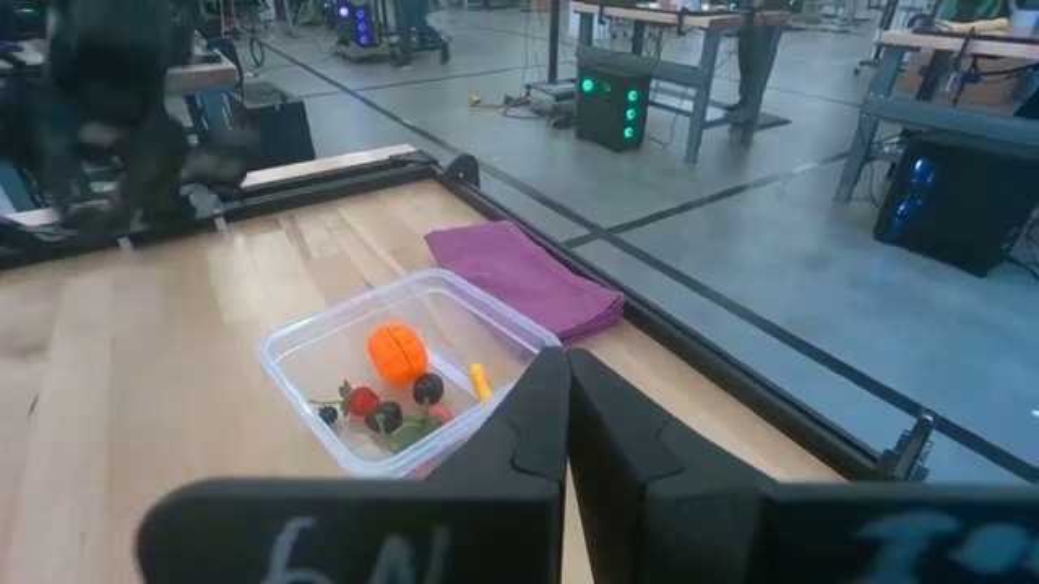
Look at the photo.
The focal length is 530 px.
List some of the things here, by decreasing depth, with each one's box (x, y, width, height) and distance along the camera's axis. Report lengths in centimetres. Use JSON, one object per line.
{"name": "black computer tower", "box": [576, 65, 75, 87], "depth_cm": 340.2}
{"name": "cardboard box", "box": [898, 50, 131, 57], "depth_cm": 262.4}
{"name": "wooden workbench", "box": [878, 29, 161, 31], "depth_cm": 238.8}
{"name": "black computer tower", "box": [873, 136, 166, 141], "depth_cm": 232.2}
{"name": "purple cloth", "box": [425, 221, 200, 121], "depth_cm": 59.2}
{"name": "clear plastic container", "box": [260, 269, 298, 210], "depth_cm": 45.8}
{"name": "wooden workbench", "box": [0, 182, 838, 402], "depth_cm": 44.5}
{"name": "yellow plastic object", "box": [469, 363, 25, 38], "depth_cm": 43.3}
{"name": "orange toy fruit", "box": [367, 323, 62, 61], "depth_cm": 41.3}
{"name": "dark cherry", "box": [412, 373, 33, 33], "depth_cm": 40.5}
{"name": "red strawberry", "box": [344, 386, 38, 31], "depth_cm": 39.6}

